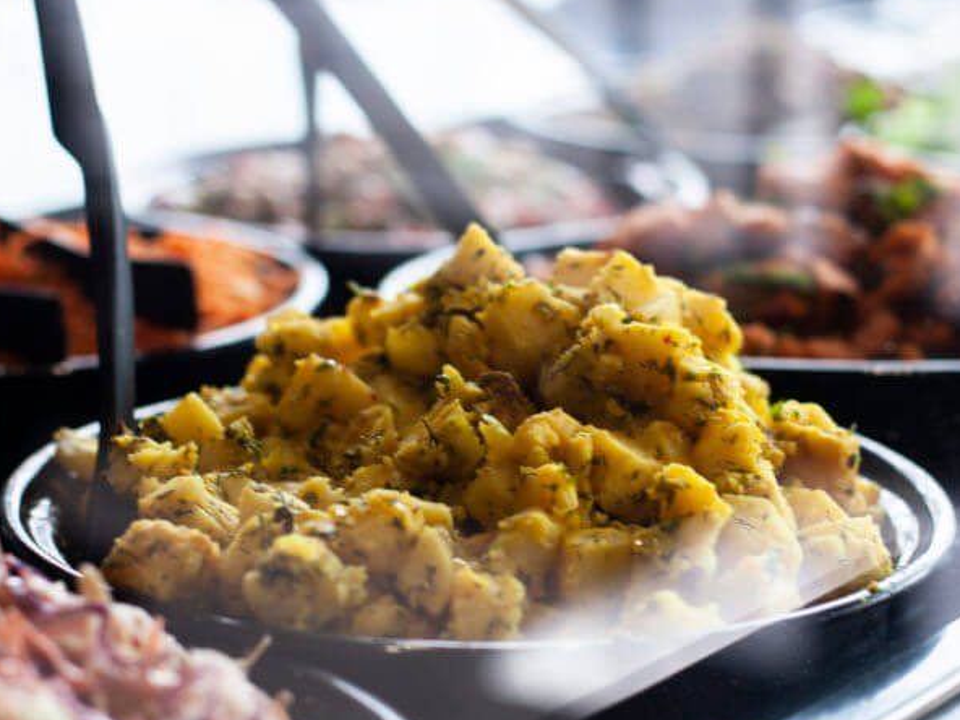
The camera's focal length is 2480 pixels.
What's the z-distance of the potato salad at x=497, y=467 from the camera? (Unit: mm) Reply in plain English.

The depth of the potato salad at x=497, y=467 is 814 mm.

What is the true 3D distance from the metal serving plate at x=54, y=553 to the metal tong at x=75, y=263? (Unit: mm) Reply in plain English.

Taking depth into account, the metal serving plate at x=54, y=553 and the metal tong at x=75, y=263 are 351 mm apart.

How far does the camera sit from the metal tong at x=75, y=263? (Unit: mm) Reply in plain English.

The camera depth at the metal tong at x=75, y=263 is 1134 mm.

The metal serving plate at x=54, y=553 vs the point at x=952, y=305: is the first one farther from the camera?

no

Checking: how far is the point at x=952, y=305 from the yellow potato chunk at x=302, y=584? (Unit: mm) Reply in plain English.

A straight line from the point at x=952, y=305 to the yellow potato chunk at x=302, y=584 would be 464 mm long.

